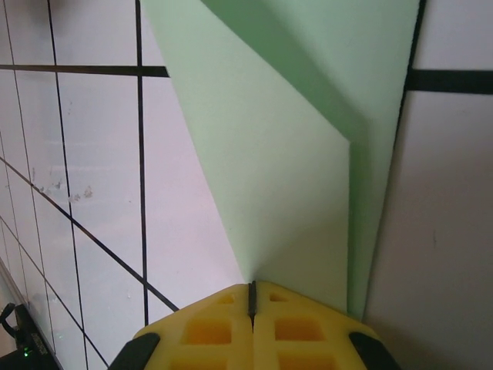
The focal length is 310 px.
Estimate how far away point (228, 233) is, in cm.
10.0
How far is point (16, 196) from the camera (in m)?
0.330
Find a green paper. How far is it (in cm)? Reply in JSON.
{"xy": [274, 158], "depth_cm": 8.3}
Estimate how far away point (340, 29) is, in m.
0.066
